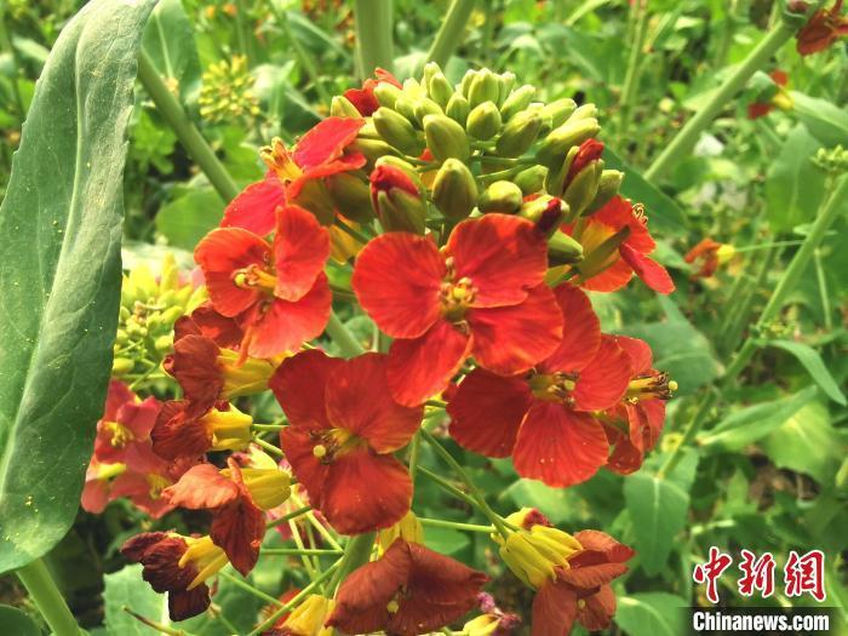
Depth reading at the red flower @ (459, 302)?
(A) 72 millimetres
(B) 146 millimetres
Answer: B
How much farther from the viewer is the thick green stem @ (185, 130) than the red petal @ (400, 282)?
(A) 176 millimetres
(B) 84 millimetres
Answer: B
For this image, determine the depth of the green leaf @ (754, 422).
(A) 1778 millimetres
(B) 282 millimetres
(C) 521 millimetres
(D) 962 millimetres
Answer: B
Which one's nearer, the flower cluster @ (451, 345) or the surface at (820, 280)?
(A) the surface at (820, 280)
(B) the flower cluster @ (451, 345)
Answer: B
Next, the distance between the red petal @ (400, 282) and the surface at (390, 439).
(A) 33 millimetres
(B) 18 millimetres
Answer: B
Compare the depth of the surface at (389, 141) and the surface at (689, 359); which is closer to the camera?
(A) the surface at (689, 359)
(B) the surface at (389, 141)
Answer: B
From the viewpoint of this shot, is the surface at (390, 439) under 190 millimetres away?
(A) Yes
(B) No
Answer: A
